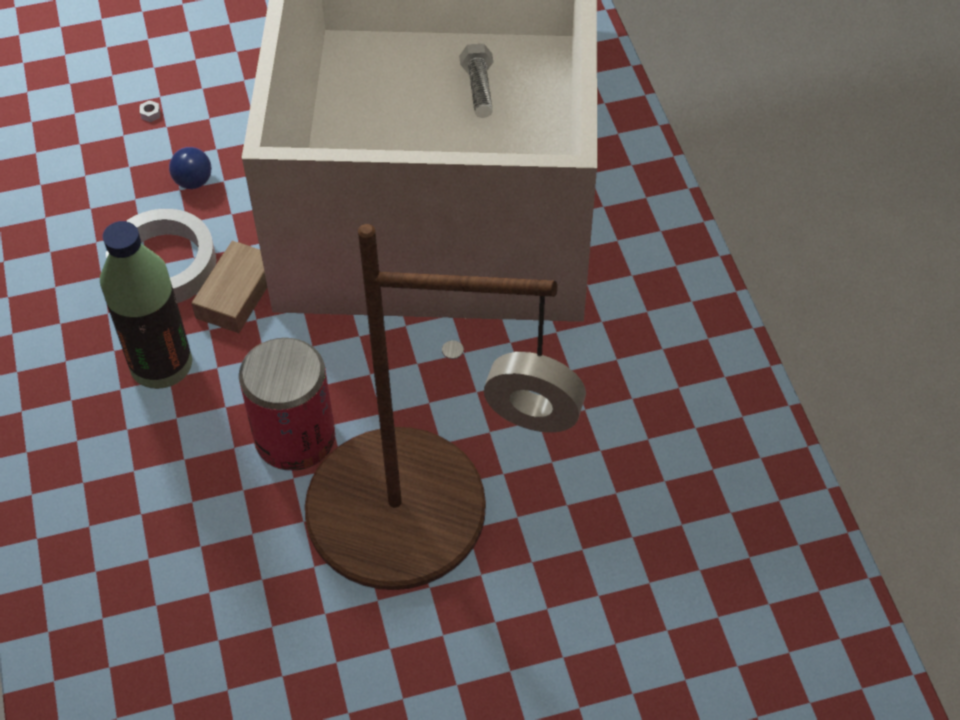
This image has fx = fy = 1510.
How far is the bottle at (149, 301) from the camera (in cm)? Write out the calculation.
Actual span ≈ 5.9 cm
Opposite edges: (110, 315), (174, 293)
Span in the image = sqrt((174 - 110)^2 + (315 - 293)^2) = 68 px
Distance = focal length * actual span / span in the image = 1510 * 5.9 / 68 = 131.0 cm
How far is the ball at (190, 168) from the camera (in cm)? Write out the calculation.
Actual span ≈ 4.2 cm
Opposite edges: (169, 168), (211, 168)
Span in the image = 211 - 169 = 42 px
Distance = focal length * actual span / span in the image = 1510 * 4.2 / 42 = 151.0 cm
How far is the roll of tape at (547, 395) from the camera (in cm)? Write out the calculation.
Actual span ≈ 6.9 cm
Opposite edges: (488, 376), (581, 407)
Span in the image = sqrt((581 - 488)^2 + (407 - 376)^2) = 98 px
Distance = focal length * actual span / span in the image = 1510 * 6.9 / 98 = 106.3 cm
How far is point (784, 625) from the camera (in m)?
1.274
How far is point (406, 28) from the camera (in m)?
1.671
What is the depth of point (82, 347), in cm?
143.9
